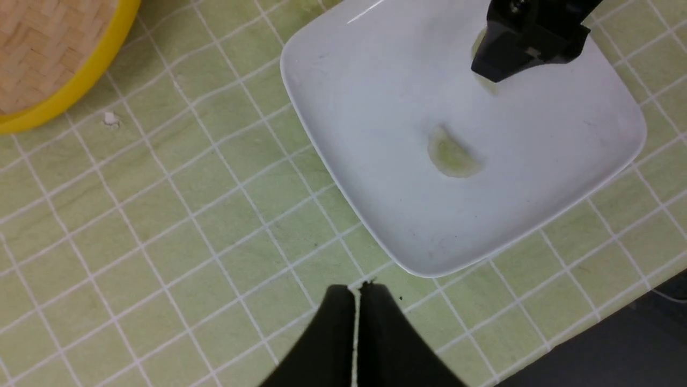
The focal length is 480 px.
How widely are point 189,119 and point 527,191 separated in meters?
0.29

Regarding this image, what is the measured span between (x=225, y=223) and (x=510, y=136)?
0.25m

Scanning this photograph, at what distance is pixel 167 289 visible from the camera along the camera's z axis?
399 millimetres

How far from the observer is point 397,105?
0.41 metres

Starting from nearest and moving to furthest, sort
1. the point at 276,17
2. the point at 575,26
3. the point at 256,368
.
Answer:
the point at 575,26 → the point at 256,368 → the point at 276,17

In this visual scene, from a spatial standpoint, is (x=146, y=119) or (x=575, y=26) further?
(x=146, y=119)

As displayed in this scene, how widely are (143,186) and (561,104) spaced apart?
0.36m

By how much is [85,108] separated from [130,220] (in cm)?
10.6

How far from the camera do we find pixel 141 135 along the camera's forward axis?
16.32 inches

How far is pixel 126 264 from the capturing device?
40.2 centimetres

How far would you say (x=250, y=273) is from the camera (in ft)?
1.31

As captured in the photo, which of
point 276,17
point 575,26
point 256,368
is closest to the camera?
point 575,26

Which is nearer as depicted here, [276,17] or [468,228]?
[468,228]

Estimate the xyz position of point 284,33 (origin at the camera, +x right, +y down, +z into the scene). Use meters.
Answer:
(-0.053, -0.144, 0.423)

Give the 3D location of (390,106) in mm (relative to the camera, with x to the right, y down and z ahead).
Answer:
(38, -79, 408)

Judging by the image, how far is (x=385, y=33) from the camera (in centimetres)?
41.5

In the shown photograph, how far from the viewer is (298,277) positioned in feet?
1.30

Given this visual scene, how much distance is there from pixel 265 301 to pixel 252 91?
178 mm

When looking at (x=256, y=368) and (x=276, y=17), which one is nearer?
(x=256, y=368)

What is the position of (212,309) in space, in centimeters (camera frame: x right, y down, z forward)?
(-10.8, 8.9, 39.6)

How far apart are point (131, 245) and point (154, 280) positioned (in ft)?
0.12

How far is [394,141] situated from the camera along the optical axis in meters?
0.41

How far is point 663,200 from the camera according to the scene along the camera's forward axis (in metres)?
0.40
